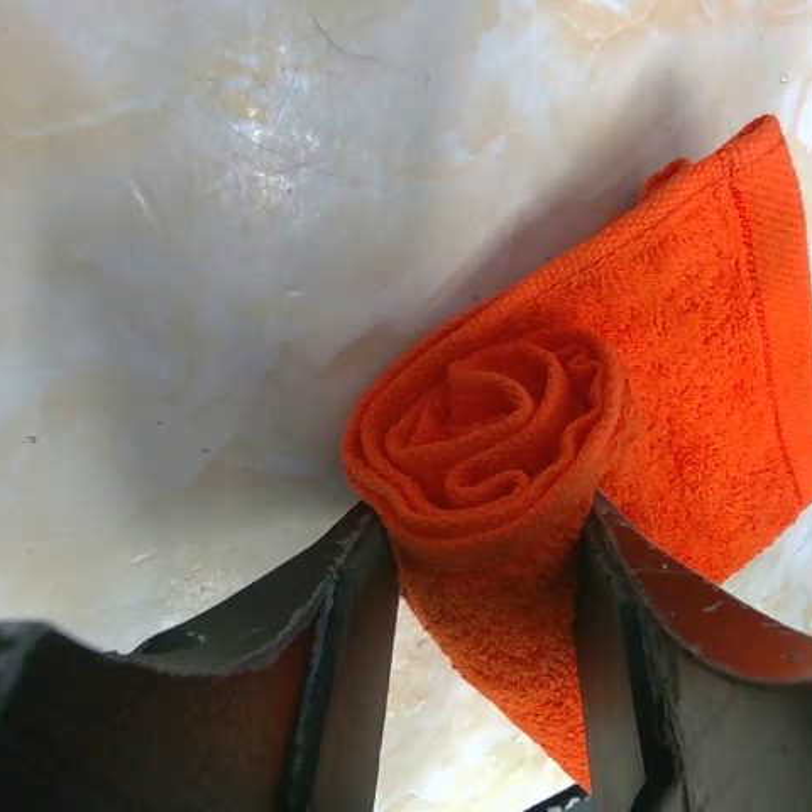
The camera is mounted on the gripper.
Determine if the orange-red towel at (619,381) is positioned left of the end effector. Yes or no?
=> no
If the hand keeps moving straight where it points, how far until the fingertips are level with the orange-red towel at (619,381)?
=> The orange-red towel at (619,381) lies ahead of the gripper tips, along the gripper axis, by 0.6 cm.
